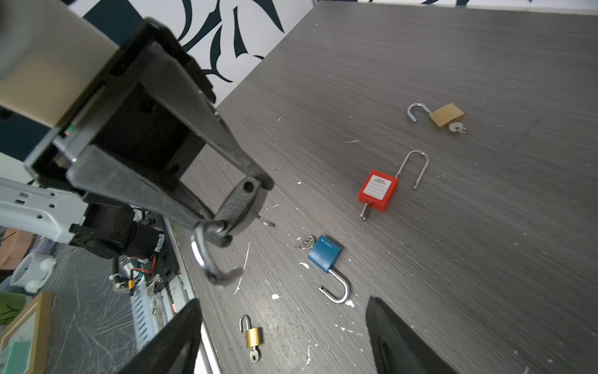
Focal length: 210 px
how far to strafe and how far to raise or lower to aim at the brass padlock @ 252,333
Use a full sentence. The gripper is lined up with the brass padlock @ 252,333 once it moves 4.3 cm to the left and 21.0 cm down.
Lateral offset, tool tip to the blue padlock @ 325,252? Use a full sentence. The left/right displacement of the blue padlock @ 325,252 relative to the tool tip is 5.7 cm to the right.
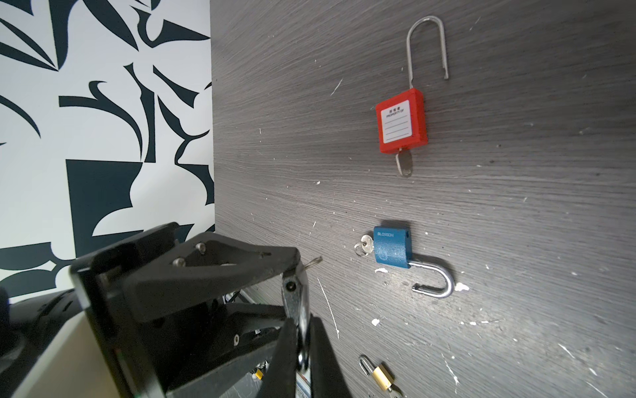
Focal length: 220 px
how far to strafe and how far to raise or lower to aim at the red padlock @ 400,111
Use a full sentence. The gripper is lined up with the red padlock @ 400,111 once it moves 9.2 cm to the right and 6.5 cm up.
